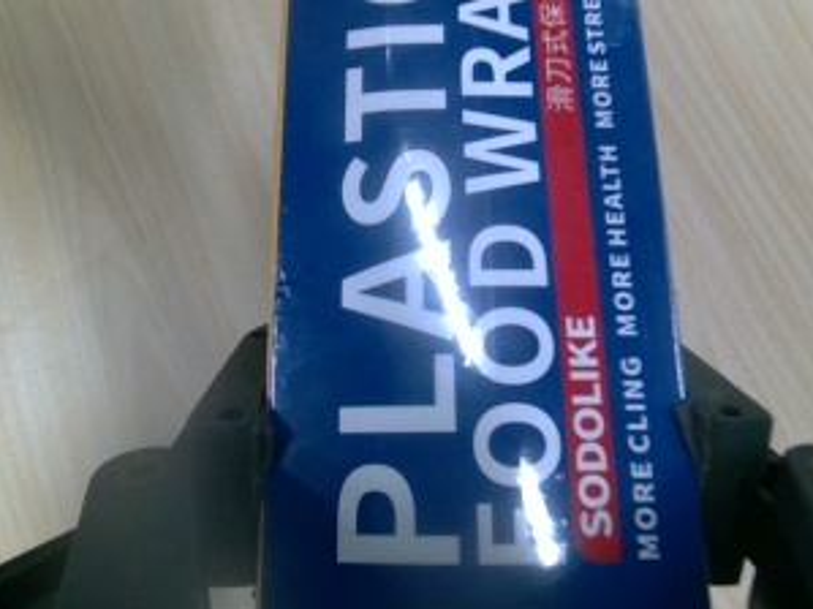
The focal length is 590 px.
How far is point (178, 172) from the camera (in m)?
0.23
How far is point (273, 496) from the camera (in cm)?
6.3
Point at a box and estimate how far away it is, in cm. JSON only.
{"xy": [482, 515], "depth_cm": 6.1}
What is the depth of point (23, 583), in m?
0.06
